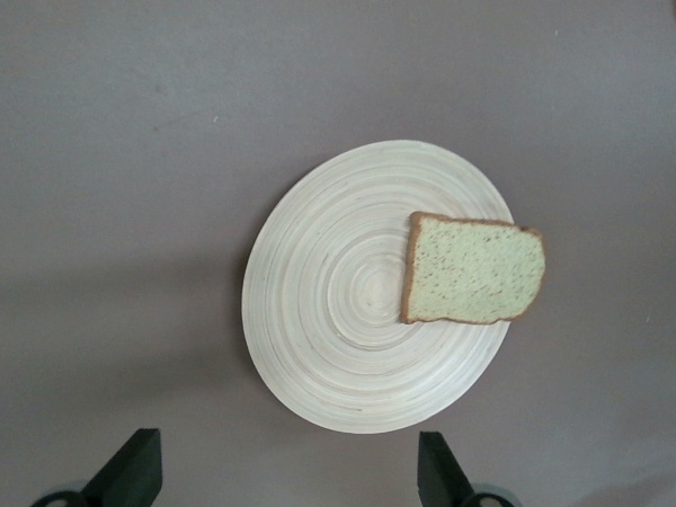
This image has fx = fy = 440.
how far till the fingertips are even with the plate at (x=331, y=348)
Use a full sentence.
In the gripper's forward direction, the gap from the tips to the plate measures 28.3 centimeters.
how far till the fingertips are even with the bread slice
Use a full sentence.
In the gripper's forward direction, the gap from the tips to the bread slice measures 28.5 centimeters.
What left-right and up-down translation of the end effector aligns it with the bread slice, leaving depth alone? Use a full sentence.
The lateral and vertical move bringing the gripper in line with the bread slice is 16.8 centimeters right and 4.2 centimeters up.
How much lateral travel brings the tool tip in line with the plate? Use a full sentence.
The left/right gap between the gripper fingers and the plate measures 2.3 centimeters right.
